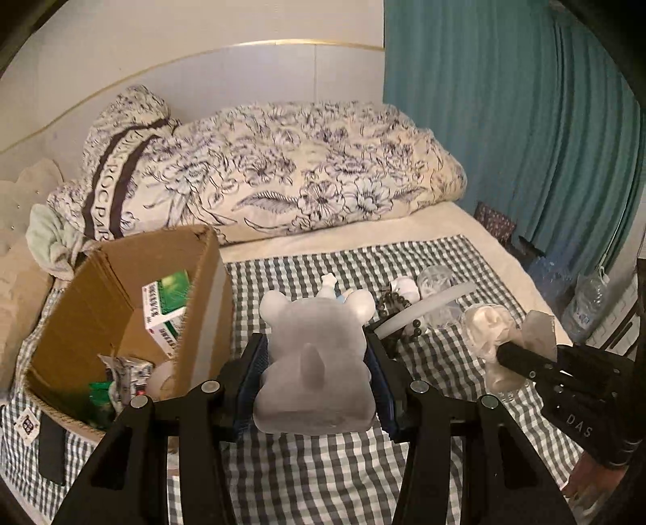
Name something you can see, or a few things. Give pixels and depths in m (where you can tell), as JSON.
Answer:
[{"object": "green-and-white carton", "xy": [166, 311], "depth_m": 0.277}, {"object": "teal curtain", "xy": [525, 121]}, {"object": "floral duvet", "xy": [303, 178], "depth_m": 0.509}, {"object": "open cardboard box", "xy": [121, 319], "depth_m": 0.336}, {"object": "grey rhino toy", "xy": [315, 364], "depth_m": 0.082}]

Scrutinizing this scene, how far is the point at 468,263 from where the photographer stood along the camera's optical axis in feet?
1.473

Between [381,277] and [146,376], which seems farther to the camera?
[381,277]

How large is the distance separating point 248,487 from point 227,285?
0.857 feet

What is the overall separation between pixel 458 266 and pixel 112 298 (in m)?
0.650

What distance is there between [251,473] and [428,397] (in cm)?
24.5

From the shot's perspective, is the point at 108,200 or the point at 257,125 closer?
the point at 108,200

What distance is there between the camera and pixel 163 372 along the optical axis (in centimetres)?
23.4

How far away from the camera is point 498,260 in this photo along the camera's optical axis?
462 mm

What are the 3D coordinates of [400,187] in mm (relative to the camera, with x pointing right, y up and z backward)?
(215, 222, -563)

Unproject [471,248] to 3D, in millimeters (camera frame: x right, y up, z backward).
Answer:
(350, 65, -469)

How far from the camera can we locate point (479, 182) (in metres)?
1.385

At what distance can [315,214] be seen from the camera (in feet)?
1.689

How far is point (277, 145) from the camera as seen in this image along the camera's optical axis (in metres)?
0.558

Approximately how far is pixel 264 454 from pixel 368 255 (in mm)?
379

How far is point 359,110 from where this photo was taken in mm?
668

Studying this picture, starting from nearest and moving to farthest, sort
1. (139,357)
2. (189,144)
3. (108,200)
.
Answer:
(139,357) < (108,200) < (189,144)

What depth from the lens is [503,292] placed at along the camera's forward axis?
1.245 feet
